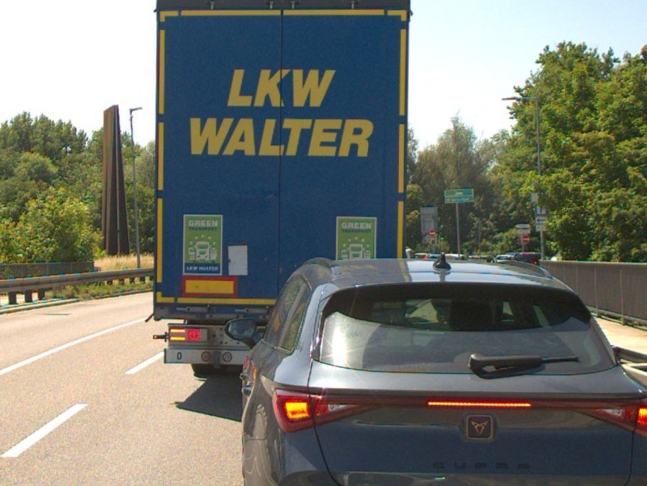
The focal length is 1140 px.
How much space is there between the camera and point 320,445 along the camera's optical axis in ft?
13.7

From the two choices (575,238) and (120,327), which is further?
(575,238)

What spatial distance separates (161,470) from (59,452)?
0.98m

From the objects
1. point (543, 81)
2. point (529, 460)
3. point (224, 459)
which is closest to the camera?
point (529, 460)

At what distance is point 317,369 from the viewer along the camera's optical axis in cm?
441

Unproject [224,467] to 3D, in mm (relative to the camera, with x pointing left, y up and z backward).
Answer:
(700, -1511, -8049)

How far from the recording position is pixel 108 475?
7.62 metres

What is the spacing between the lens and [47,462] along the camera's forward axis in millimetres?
7873

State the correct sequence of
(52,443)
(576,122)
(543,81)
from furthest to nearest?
1. (543,81)
2. (576,122)
3. (52,443)

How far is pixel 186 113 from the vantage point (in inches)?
456

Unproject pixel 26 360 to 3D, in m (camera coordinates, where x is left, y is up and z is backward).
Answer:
(4.14, -1.56, -15.68)

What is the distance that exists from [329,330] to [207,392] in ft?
25.8

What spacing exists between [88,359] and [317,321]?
38.6ft

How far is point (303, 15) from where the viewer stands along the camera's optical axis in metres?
11.5

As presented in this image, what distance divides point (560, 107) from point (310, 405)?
56.4m

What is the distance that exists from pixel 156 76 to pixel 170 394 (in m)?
3.14

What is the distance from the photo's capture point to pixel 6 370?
564 inches

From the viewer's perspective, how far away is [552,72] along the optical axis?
60037 millimetres

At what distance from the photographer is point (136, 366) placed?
14997 mm

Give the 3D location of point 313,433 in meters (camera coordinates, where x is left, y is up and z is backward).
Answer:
(0.04, -0.67, -4.27)

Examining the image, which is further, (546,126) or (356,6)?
(546,126)

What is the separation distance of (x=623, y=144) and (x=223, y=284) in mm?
40761
